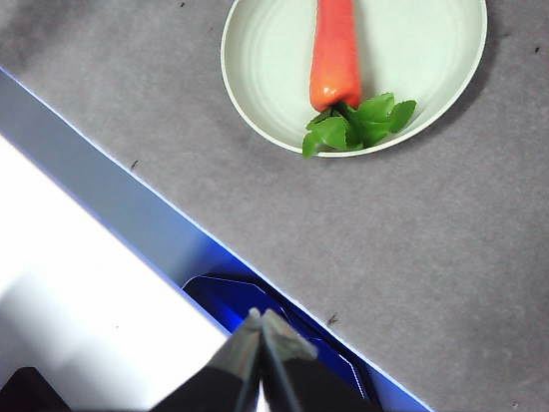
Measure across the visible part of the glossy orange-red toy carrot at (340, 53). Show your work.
True span ≈ 3.2 cm
Edge pixels: (314, 56), (357, 52)
Apparent span = sqrt((357 - 314)^2 + (56 - 52)^2) = 43 px
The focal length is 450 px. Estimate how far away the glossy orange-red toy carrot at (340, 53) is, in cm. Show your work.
Distance from the camera = focal length * true span / apparent span = 450 * 3.2 / 43 = 33.5 cm
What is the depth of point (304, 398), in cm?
8.5
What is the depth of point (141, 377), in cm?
36.1
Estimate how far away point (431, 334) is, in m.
0.31
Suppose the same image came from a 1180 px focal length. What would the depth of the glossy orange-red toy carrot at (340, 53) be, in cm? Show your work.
Distance from the camera = focal length * true span / apparent span = 1180 * 3.2 / 43 = 87.8 cm
